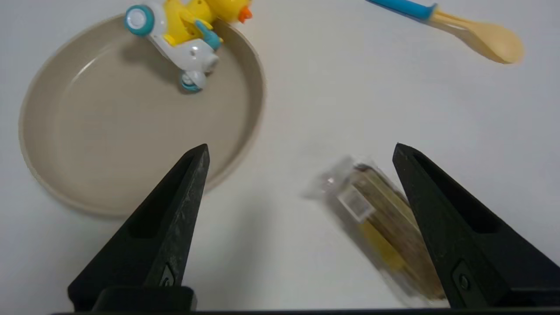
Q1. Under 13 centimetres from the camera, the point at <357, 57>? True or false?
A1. false

